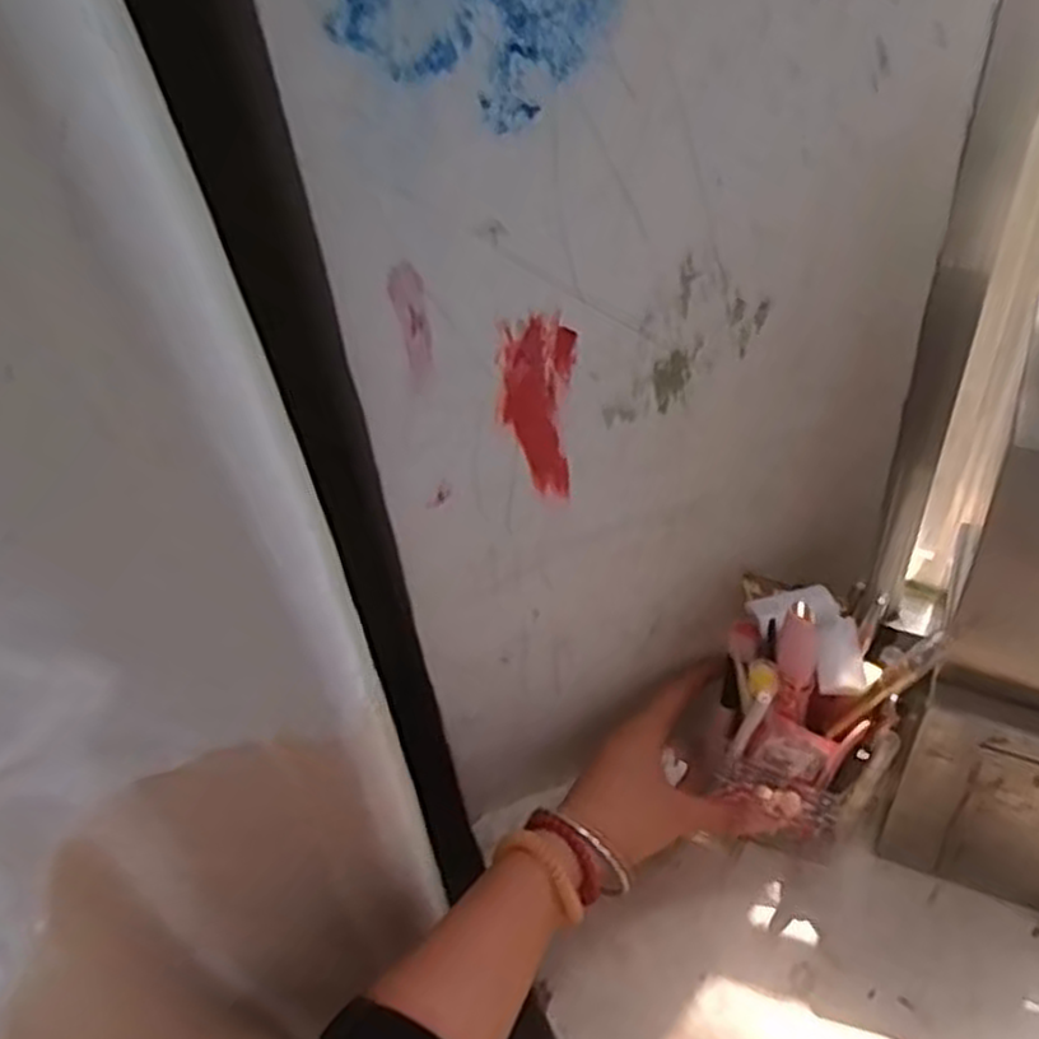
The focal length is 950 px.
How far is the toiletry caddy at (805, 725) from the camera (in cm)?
53.8
